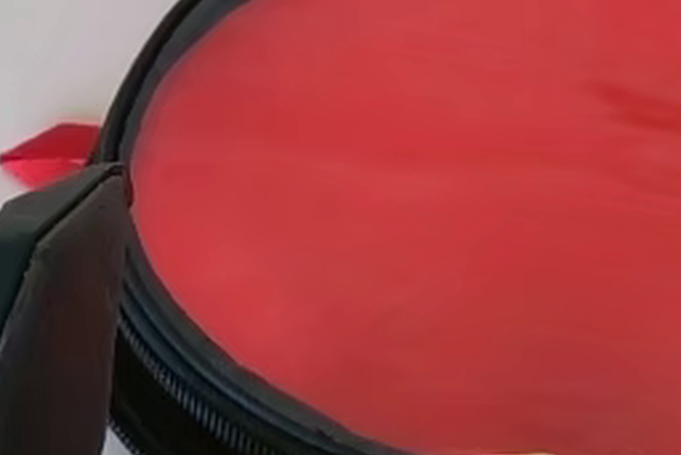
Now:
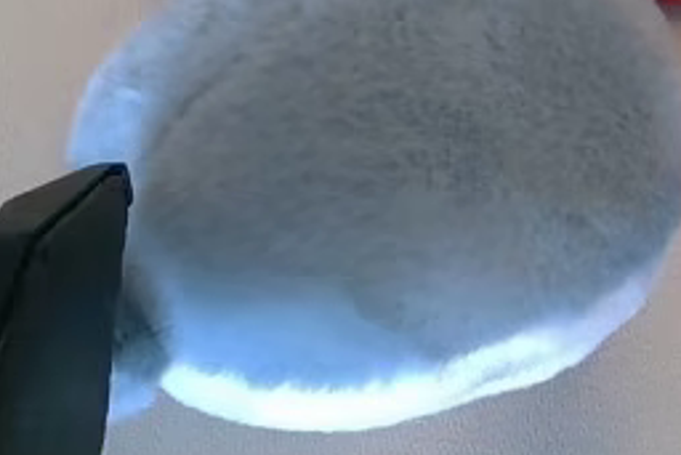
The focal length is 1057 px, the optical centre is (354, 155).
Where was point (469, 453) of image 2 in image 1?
out of view
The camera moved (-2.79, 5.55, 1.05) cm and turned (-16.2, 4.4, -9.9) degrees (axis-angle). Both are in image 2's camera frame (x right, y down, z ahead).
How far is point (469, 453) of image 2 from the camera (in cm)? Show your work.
Same point in image 1: out of view, so can't triangulate
Depth ≈ 16.4 cm
